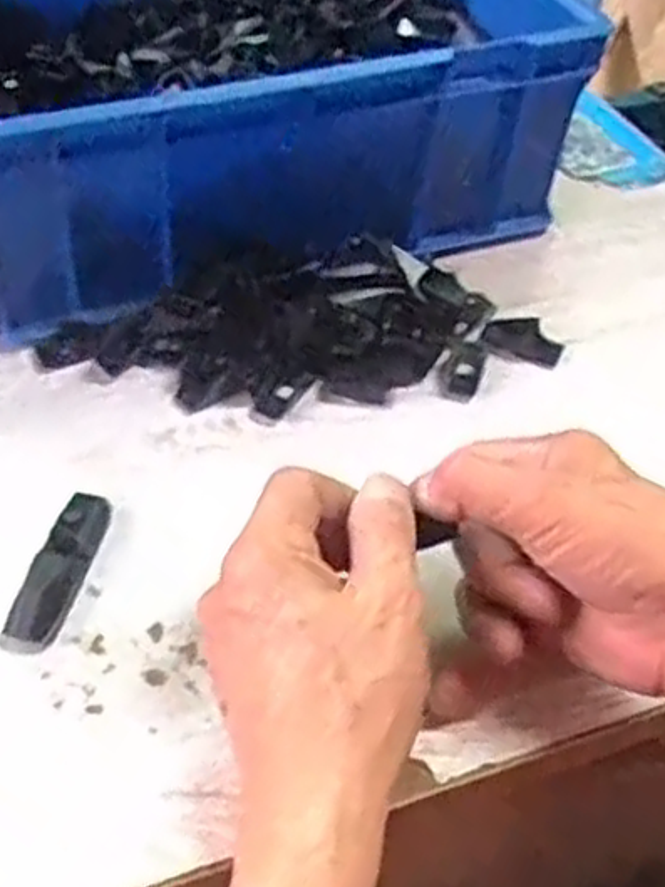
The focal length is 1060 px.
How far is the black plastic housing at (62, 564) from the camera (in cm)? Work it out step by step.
Endpoints: (94, 495), (19, 654)
True size ≈ 7.2 cm
Size in the image = sqrt((94 - 19)^2 + (654 - 495)^2) = 176 px
Distance = focal length * true size / size in the image = 1060 * 7.2 / 176 = 43.4 cm
